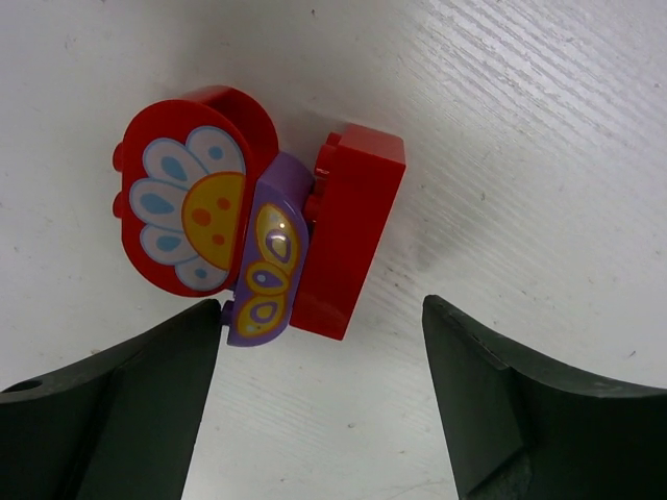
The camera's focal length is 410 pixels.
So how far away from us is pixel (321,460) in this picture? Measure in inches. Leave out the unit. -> 9.0
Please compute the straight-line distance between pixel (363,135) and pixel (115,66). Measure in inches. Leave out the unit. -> 3.3
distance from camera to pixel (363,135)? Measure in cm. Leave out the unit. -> 12.5
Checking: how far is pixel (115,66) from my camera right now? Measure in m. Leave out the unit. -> 0.133
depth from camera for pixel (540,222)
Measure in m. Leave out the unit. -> 0.148
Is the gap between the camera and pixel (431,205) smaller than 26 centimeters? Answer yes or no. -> Yes.
